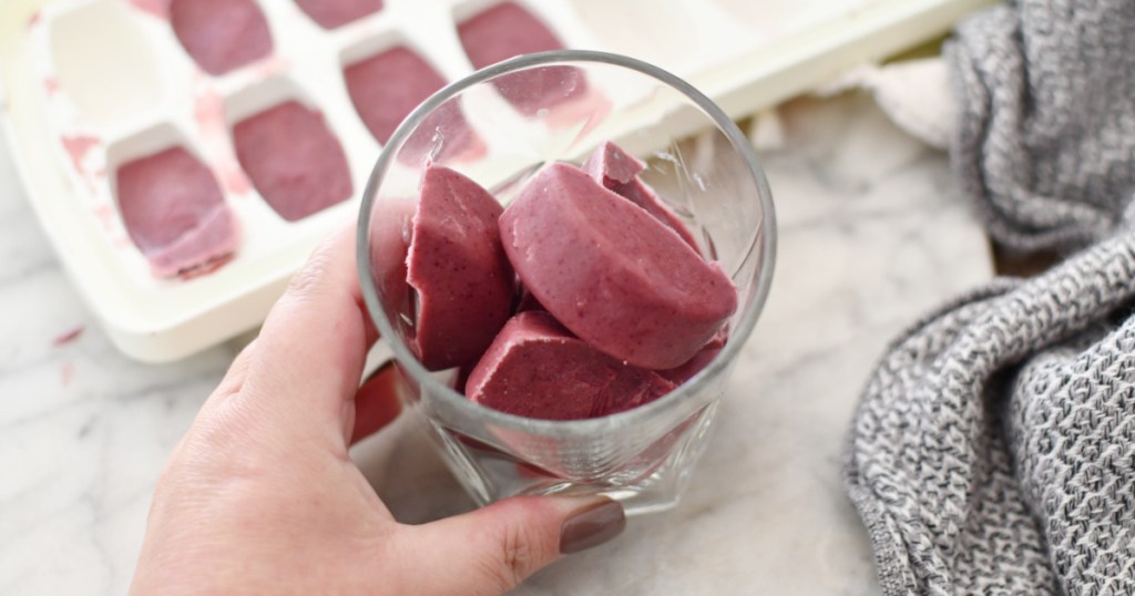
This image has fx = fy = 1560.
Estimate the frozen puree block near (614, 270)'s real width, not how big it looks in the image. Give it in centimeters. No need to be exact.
Roughly 3 centimeters.
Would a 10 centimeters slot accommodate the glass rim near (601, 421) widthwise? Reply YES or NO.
YES.
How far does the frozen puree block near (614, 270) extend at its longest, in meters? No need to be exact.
0.05 meters.
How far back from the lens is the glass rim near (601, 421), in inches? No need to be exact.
It's about 12 inches away.
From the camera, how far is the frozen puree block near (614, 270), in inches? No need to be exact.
Roughly 12 inches.
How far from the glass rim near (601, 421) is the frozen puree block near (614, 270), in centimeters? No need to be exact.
Close to 3 centimeters.
